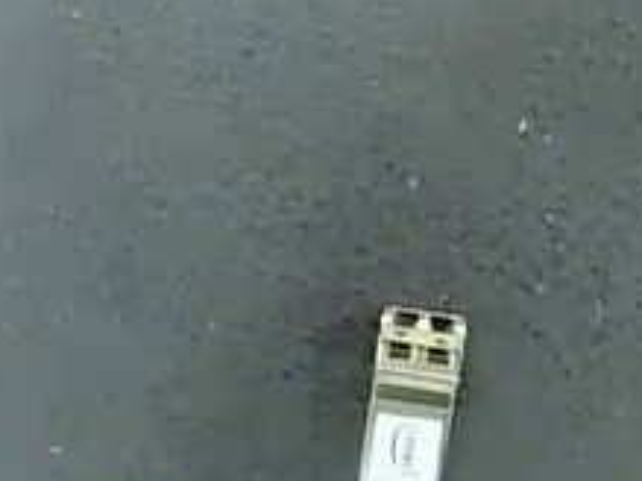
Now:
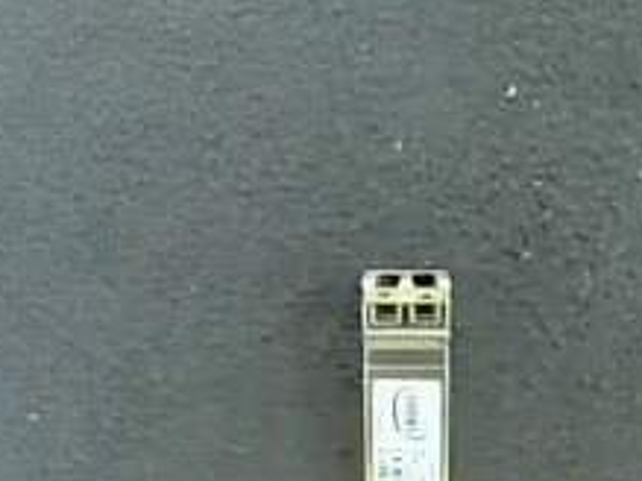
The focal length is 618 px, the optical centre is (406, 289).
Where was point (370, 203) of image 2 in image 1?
[386, 240]
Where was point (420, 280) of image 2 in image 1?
[436, 322]
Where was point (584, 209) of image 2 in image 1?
[595, 242]
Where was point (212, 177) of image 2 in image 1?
[229, 214]
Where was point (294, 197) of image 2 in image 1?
[311, 234]
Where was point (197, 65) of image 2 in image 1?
[212, 102]
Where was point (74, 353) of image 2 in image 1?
[95, 387]
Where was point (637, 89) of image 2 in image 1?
out of view
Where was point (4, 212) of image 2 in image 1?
[21, 248]
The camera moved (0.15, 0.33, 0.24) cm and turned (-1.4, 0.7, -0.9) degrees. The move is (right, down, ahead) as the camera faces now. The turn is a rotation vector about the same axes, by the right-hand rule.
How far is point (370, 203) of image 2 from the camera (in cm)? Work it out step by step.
Match in image 1: (386, 240)
Lens distortion: small
With the camera's turn undone = (386, 240) rotated by (1.4, -0.7, 0.9) degrees = (379, 224)
Disparity in y = 224 − 203 = 21 px
Pixels from centre = 224 − 289 = -65 px
Depth = (focal length × move down − pixels from centre × move ahead) / disparity = (618 × 0.33 − (-65) × 0.24) / 21 = (203.94 − (-15.6)) / 21 = 219.54 / 21 = 10.5 cm
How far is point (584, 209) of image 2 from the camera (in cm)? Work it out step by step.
Match in image 1: (595, 242)
Lens distortion: too large to triangulate
Estimated depth ≈ 10.6 cm
